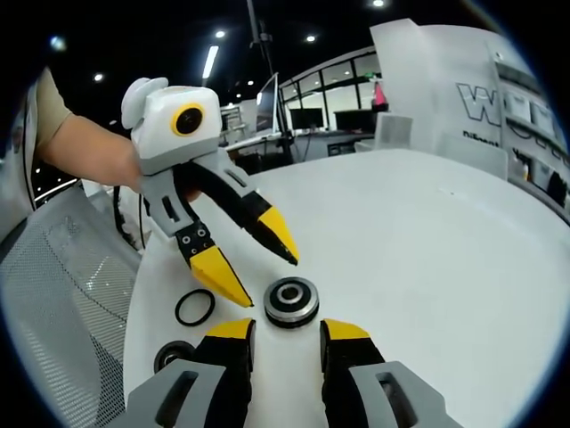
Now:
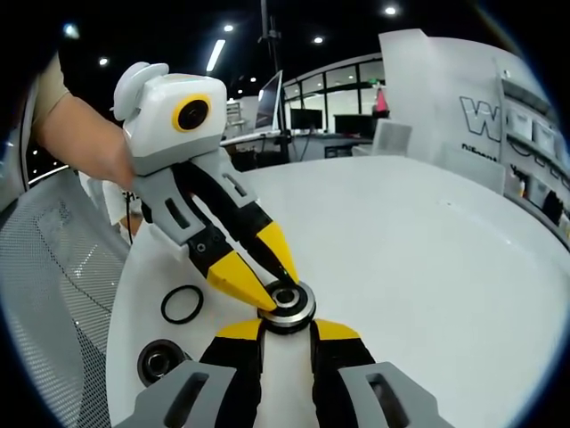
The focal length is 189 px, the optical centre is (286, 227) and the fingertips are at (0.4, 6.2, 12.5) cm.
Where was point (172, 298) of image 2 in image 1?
[185, 302]
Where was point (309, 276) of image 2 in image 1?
[312, 272]
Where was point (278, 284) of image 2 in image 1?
[284, 282]
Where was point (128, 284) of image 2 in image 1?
[142, 290]
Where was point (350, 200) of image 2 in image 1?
[353, 196]
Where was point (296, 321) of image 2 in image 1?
[300, 316]
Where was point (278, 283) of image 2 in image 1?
[284, 281]
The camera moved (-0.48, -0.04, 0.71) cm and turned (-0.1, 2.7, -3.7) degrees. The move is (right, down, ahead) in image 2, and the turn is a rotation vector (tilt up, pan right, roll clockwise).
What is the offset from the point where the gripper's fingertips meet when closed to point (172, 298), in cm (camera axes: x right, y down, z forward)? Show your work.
In image 1: (185, 302)
Lens distortion: too large to triangulate
Estimated depth ≈ 14.6 cm
Right of the camera ≈ -10.8 cm
Down from the camera ≈ 6.7 cm
From the fingertips = (right, down, depth) - fingertips = (-10.8, 6.7, 14.6) - (0.4, 6.2, 12.5) = (-11.2, 0.5, 2.1) cm
Is that point where the fingertips would close? no
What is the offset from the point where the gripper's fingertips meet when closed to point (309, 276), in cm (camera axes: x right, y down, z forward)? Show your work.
In image 1: (312, 272)
Lens distortion: small
Corrected for the turn = (312, 272) rotated by (0.1, -2.7, 3.7) degrees = (300, 273)
Disparity in x = 300 - 309 = -9 px, too small to triangulate
Estimated depth ≈ 16.9 cm
Right of the camera = (x - centre x) * depth / focal length = (309 - 286) * 16.9 / 189 = 2.1 cm
Down from the camera = (y - centre y) * depth / focal length = (276 - 227) * 16.9 / 189 = 4.4 cm
From the fingertips = (right, down, depth) - fingertips = (2.1, 4.4, 16.9) - (0.4, 6.2, 12.5) = (1.7, -1.8, 4.4) cm
Is that point where the fingertips would close? no
